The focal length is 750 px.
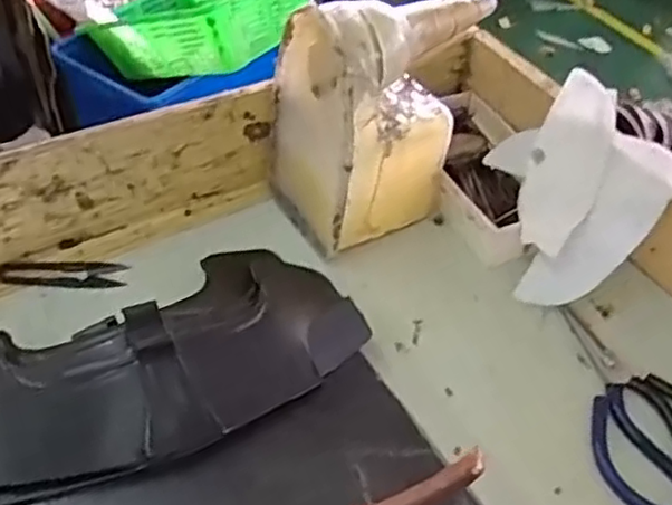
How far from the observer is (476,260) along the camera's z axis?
646 mm

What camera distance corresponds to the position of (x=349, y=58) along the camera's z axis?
1.760 feet

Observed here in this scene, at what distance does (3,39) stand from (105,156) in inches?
56.72

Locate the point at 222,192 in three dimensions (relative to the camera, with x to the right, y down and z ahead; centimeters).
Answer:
(-10.5, -5.6, 69.8)

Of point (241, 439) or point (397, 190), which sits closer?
point (241, 439)

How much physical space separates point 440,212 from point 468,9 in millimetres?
181

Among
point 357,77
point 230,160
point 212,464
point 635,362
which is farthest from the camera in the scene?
point 230,160

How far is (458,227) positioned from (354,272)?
10.7cm

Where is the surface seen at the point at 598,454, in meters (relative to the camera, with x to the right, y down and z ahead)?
(0.183, 0.140, 0.524)

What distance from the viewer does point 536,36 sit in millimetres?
2479

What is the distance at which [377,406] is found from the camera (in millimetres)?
508

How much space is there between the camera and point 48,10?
1.820 meters

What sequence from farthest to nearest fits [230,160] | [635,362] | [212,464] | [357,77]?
[230,160]
[635,362]
[357,77]
[212,464]

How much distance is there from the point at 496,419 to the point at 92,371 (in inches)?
10.98

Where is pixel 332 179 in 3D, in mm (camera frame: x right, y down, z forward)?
(-3, -58, 591)

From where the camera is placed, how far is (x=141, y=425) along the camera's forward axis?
1.558 feet

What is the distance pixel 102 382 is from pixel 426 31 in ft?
1.164

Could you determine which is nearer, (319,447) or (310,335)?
(319,447)

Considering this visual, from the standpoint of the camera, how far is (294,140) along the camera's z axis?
0.643 m

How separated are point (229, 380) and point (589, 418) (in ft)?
0.857

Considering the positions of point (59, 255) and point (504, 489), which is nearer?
point (504, 489)

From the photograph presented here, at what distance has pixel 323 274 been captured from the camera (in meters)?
0.635

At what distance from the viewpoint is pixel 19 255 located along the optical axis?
620 mm
